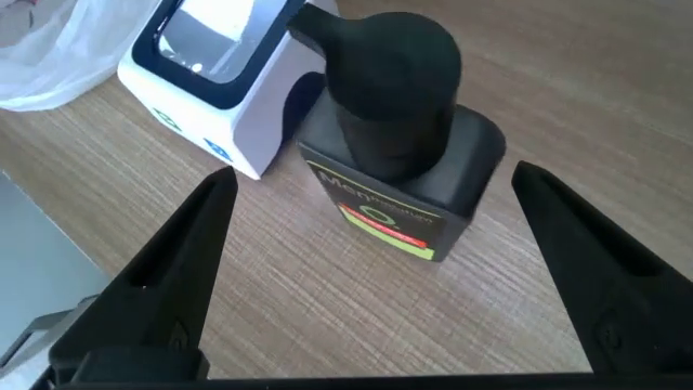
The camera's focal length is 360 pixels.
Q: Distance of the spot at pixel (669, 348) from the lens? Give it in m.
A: About 0.063 meters.
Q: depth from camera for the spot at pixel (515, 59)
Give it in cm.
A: 22.4 centimeters.
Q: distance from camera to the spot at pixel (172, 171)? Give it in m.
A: About 0.233 meters from the camera.
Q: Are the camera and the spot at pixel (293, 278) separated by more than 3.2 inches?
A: Yes
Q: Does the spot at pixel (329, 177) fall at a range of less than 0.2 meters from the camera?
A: Yes
